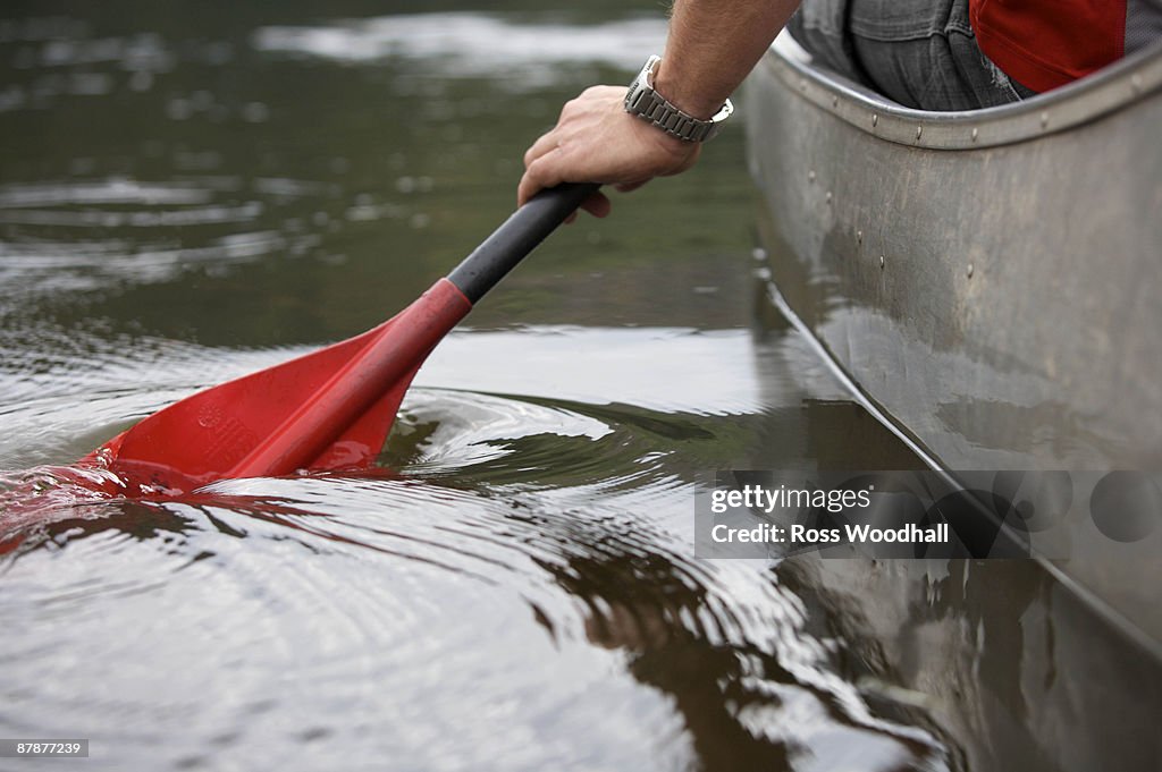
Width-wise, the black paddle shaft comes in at 0.03 meters.
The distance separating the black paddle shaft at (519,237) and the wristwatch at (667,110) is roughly 0.15 meters.
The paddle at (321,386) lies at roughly 1.34 meters from the camera.
